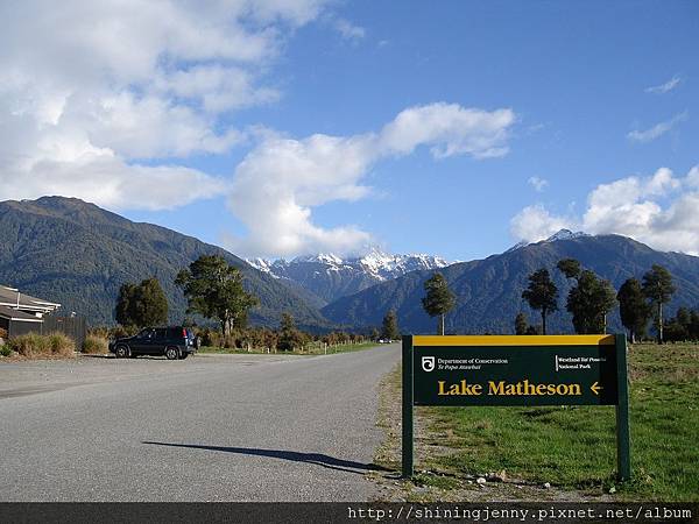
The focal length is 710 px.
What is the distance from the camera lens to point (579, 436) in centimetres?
1128

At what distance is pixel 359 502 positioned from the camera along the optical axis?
275 inches

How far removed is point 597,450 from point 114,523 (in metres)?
6.70

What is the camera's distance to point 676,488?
293 inches

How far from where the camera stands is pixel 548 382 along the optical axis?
8.45 metres

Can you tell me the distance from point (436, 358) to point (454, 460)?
163cm

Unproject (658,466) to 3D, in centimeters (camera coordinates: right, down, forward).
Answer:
(377, 249, 863)

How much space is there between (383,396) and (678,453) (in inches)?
415

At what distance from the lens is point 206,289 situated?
77125 millimetres

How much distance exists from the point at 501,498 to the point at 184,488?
3267mm

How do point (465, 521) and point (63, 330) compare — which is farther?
point (63, 330)

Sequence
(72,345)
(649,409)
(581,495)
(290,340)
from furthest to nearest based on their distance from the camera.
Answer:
(290,340)
(72,345)
(649,409)
(581,495)

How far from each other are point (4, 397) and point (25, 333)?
2345cm

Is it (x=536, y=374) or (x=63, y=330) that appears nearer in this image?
(x=536, y=374)

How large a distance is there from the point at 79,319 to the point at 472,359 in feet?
128

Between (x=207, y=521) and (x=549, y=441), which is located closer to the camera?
(x=207, y=521)

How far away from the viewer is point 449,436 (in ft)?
38.9

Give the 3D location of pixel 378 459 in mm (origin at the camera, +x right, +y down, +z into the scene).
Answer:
(377, 2606, 9344)

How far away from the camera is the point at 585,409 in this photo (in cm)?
1491

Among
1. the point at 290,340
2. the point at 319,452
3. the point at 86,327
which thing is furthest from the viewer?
the point at 290,340

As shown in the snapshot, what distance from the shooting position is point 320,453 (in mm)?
9617

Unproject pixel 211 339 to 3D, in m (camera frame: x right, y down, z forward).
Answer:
(-12.09, 6.79, 62.03)

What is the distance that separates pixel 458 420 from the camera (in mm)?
13914
